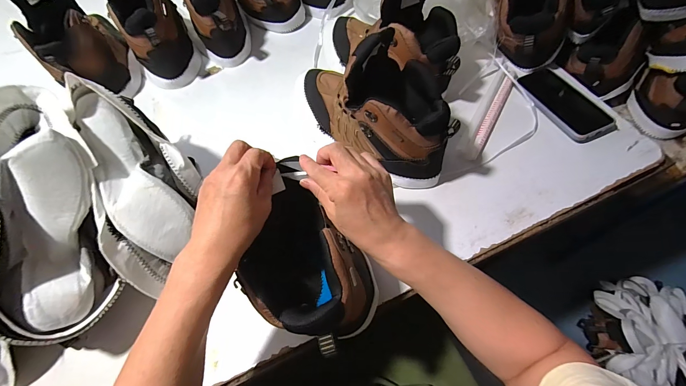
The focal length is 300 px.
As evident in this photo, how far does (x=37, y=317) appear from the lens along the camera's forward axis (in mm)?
326

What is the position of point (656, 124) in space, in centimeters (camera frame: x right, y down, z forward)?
(56.9, -12.5, 55.2)

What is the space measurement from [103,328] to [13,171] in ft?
0.76

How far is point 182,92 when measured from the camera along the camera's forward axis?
24.69 inches

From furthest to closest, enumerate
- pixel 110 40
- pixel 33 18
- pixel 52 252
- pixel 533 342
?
pixel 110 40 → pixel 33 18 → pixel 52 252 → pixel 533 342

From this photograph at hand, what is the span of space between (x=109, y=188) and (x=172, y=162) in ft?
0.24

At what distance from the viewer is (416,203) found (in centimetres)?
47.3

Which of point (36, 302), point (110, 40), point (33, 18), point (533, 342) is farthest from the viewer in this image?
point (110, 40)

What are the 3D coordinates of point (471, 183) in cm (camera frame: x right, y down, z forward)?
(19.9, -1.4, 47.1)

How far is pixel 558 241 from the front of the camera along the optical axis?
1051 millimetres

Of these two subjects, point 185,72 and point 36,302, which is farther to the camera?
point 185,72

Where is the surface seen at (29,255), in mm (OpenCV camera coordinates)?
(-366, 73, 355)

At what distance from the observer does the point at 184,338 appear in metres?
0.24

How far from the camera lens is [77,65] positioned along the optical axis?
524mm

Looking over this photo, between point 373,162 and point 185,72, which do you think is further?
point 185,72

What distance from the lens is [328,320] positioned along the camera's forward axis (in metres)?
0.29

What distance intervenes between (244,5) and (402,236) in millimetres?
627

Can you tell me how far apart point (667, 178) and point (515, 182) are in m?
0.30

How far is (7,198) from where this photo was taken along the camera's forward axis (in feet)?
1.07

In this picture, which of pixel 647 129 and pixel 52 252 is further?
pixel 647 129

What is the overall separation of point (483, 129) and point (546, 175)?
0.391ft

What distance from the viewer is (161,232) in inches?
14.66

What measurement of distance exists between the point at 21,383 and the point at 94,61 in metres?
0.51
